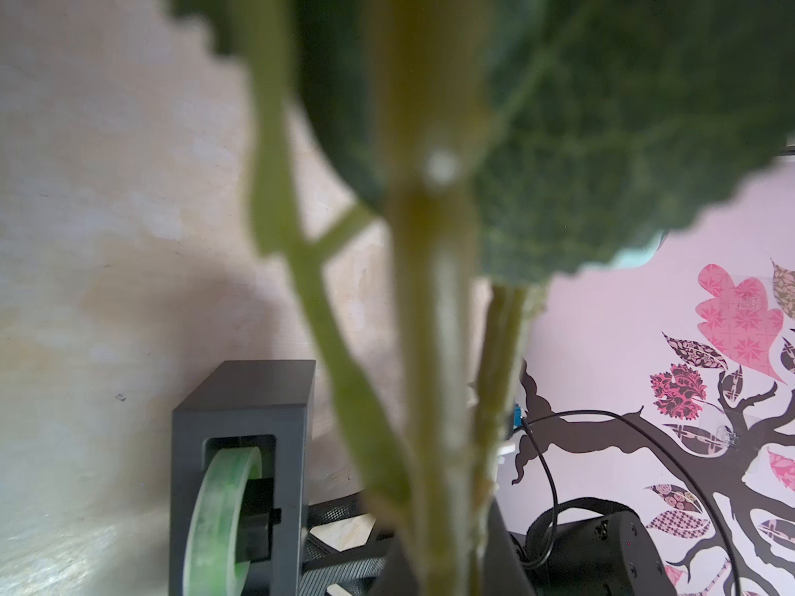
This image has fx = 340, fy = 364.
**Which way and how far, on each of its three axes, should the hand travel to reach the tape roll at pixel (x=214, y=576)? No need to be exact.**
Left by 7 cm, down by 4 cm, back by 0 cm.

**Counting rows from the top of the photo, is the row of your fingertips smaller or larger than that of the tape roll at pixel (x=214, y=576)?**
Smaller.

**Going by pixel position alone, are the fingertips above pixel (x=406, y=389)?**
No.

